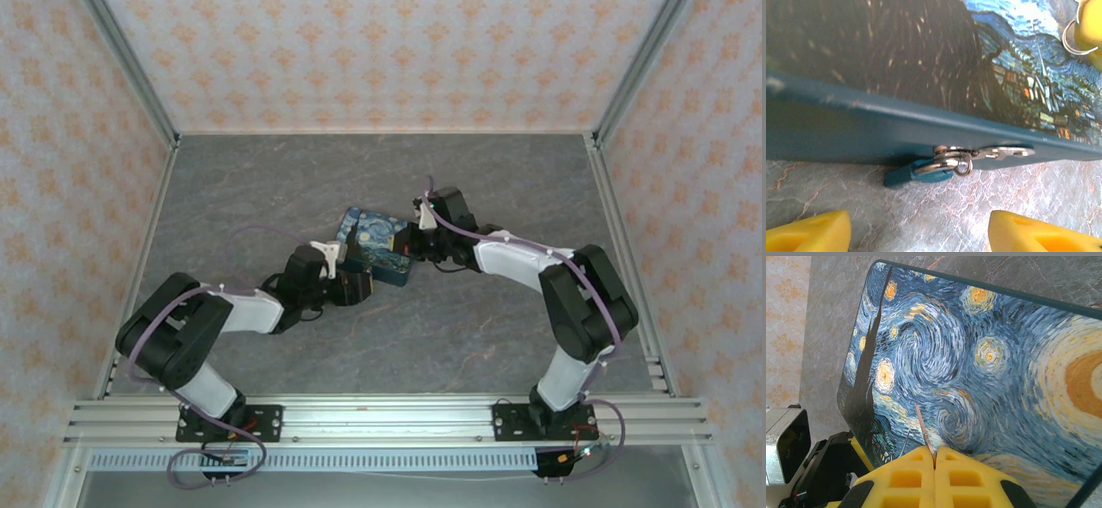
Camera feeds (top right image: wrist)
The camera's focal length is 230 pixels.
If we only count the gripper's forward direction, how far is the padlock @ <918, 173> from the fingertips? about 8 millimeters
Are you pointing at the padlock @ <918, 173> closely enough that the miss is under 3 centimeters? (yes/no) yes
